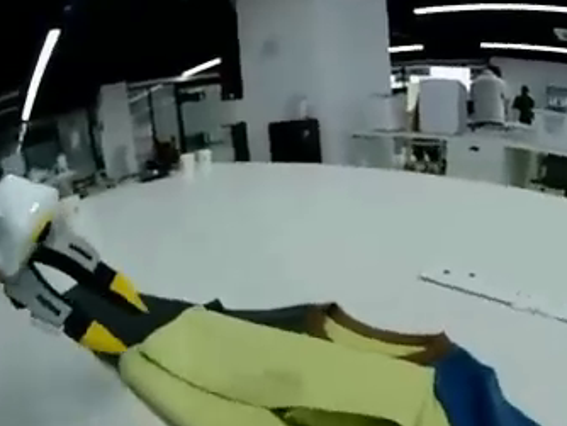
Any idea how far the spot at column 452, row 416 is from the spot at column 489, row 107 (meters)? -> roughly 4.13 m
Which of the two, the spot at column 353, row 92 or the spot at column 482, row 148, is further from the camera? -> The spot at column 353, row 92, I'd say.
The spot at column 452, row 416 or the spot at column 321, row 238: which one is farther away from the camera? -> The spot at column 321, row 238 is the more distant one.
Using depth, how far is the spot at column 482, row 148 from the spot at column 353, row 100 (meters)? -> 1.31 m or so.
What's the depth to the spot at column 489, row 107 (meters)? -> The spot at column 489, row 107 sits about 3.46 m away.
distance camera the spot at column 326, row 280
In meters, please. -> It's roughly 0.45 m from the lens.
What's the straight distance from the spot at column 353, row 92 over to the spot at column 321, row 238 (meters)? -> I'd say 2.70 m.
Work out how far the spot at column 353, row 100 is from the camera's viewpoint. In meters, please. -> Looks like 3.01 m.
